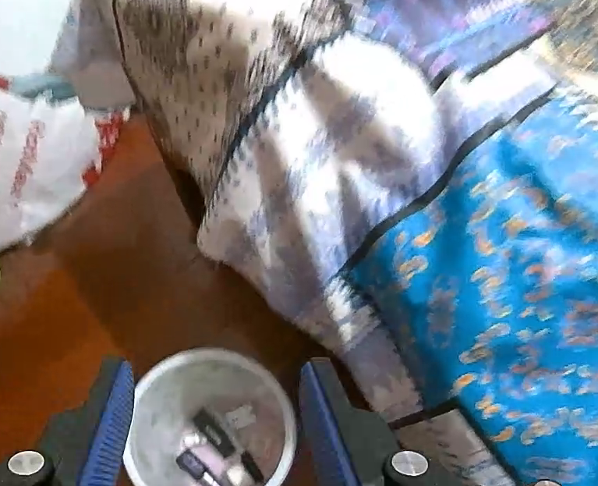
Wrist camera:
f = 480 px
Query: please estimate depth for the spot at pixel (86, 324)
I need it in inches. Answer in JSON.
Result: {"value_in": 28.2}
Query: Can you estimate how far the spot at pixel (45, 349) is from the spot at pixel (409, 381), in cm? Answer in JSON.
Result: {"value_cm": 62.2}
